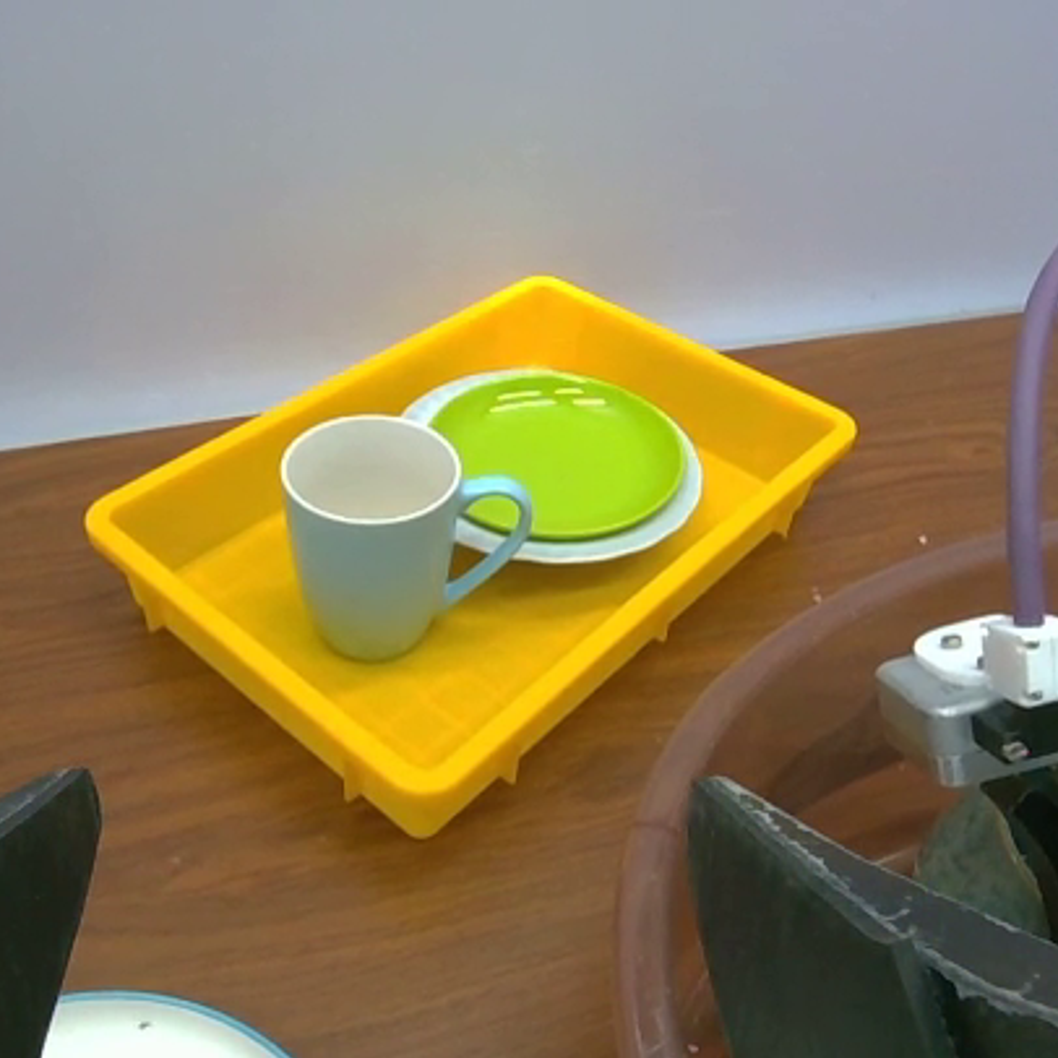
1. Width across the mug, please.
I'd say 9.7 cm.
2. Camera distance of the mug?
The depth is 50.1 cm.
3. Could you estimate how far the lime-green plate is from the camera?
The camera is 59.3 cm from the lime-green plate.
